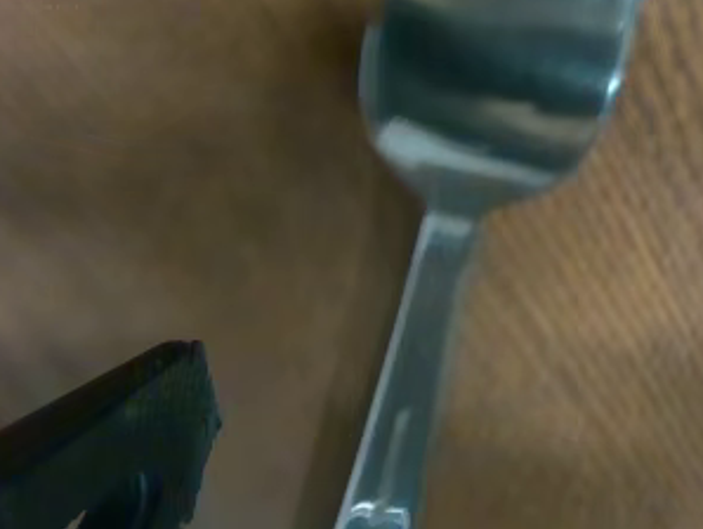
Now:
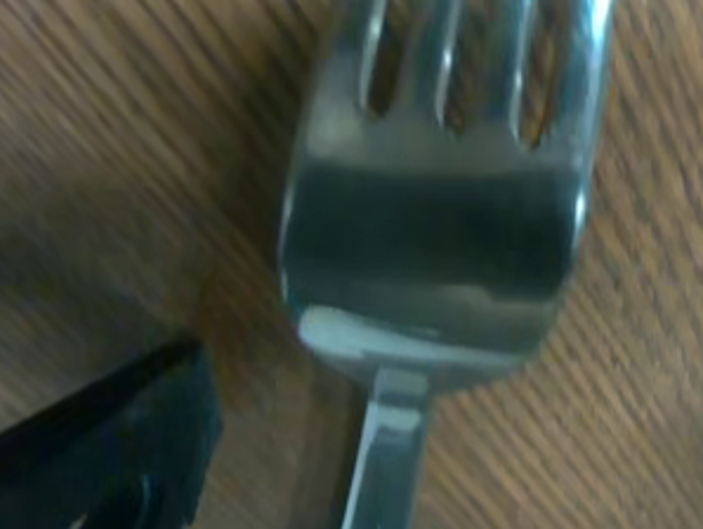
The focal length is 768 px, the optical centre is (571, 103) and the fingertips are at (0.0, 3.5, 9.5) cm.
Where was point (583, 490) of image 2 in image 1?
[606, 328]
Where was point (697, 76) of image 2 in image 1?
out of view
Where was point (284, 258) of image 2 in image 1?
[364, 74]
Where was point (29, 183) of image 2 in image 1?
[136, 1]
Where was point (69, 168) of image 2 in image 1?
out of view
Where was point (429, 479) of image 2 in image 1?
[468, 306]
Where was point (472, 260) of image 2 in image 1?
[527, 78]
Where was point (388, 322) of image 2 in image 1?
[449, 134]
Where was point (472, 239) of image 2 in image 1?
[529, 57]
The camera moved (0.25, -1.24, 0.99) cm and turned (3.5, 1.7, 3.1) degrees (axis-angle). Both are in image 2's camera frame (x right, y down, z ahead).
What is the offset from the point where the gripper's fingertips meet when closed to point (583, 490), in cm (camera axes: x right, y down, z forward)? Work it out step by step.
Same point in image 1: (606, 328)
Lens distortion: small
Without the rotation = (606, 328) rotated by (-3.5, -1.7, -3.1) degrees = (597, 378)
Shift in y = 378 − 490 = -112 px
Pixels from centre = 378 − 103 = 275 px
Depth = (focal length × move down − pixels from centre × move ahead) ÷ shift = (768 × (-1.24) − 275 × 0.99) ÷ (-112) = (-952.32 − 272.25) ÷ (-112) = -1224.57 ÷ (-112) = 10.9 cm
Right of the camera = (x − centre x) × depth ÷ focal length = (583 − 571) × 10.9 ÷ 768 = 0.2 cm
Down from the camera = (y − centre y) × depth ÷ focal length = (490 − 103) × 10.9 ÷ 768 = 5.5 cm
Offset = (right, down, depth) − fingertips = (0.2, 5.5, 10.9) − (0.0, 3.5, 9.5) = (0.2, 2.0, 1.4) cm
Is that point where the fingertips would close? no
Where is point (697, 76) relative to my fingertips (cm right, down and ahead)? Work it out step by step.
Same point in image 1: out of view, so can't triangulate
Estimated depth ≈ 8.1 cm
Right of the camera = (x − centre x) × depth ÷ focal length = (697 − 571) × 8.1 ÷ 768 = 1.3 cm
Down from the camera = (y − centre y) × depth ÷ focal length = (76 − 103) × 8.1 ÷ 768 = -0.3 cm
Offset = (right, down, depth) − fingertips = (1.3, -0.3, 8.1) − (0.0, 3.5, 9.5) = (1.3, -3.8, -1.4) cm
Is that point where the fingertips would close? no
